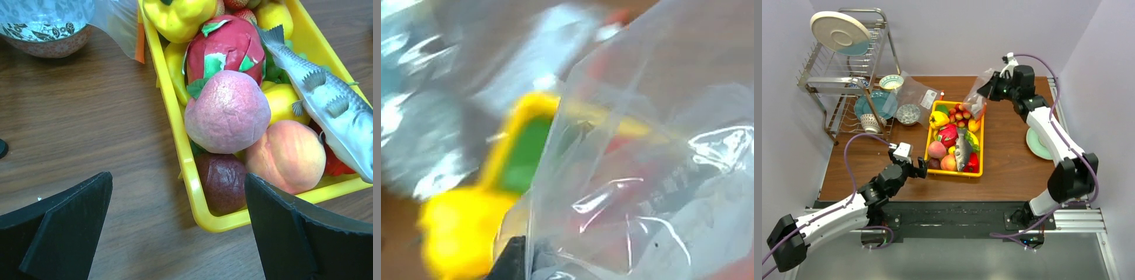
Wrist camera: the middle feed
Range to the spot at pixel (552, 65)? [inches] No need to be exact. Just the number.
19
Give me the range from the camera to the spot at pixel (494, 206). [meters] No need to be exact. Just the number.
0.35
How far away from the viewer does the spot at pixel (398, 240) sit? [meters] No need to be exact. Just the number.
0.54
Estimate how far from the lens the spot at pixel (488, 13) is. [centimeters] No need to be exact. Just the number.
52
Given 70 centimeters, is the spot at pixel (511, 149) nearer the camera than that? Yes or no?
yes
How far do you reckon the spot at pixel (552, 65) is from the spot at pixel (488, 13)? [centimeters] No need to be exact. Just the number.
10
